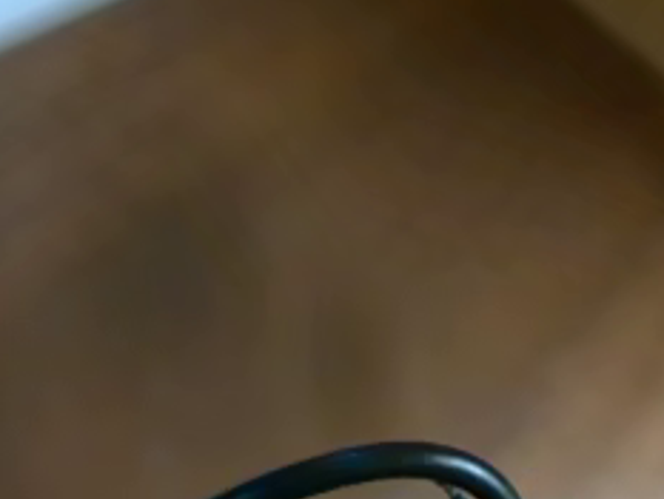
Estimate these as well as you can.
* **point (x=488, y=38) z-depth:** 814 millimetres
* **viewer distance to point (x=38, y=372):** 554 millimetres
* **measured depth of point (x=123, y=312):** 585 millimetres
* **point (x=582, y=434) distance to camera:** 617 millimetres
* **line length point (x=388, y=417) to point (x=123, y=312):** 170 millimetres
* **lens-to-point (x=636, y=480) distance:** 610 millimetres
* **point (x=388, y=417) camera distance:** 591 millimetres
